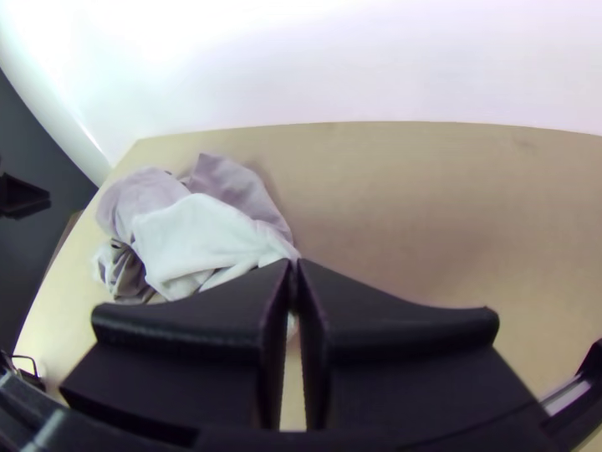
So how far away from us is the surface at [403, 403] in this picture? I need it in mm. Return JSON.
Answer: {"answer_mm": 33}
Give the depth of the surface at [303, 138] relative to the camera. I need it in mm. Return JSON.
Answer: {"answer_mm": 435}
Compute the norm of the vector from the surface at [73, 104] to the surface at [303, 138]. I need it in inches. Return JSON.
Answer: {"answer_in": 34.8}
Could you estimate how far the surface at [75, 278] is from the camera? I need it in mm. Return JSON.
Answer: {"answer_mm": 452}
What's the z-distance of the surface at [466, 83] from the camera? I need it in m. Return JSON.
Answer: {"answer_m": 0.300}
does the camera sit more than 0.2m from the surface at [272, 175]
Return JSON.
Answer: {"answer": true}
